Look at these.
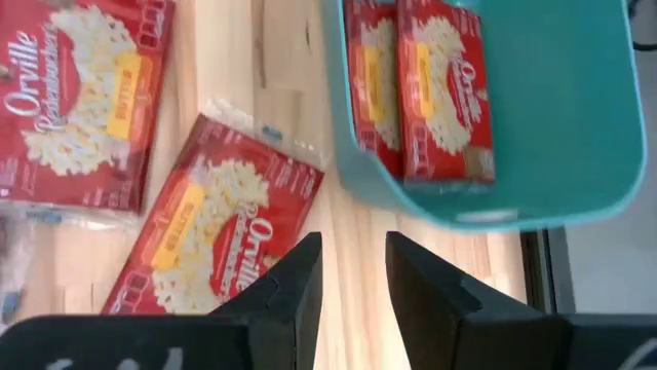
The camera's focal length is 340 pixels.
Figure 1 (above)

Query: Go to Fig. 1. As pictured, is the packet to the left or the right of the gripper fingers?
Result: right
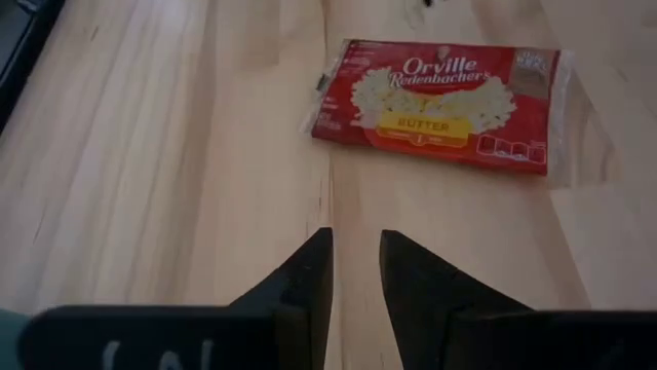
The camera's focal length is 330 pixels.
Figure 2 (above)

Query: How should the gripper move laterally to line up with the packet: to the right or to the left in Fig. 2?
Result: right
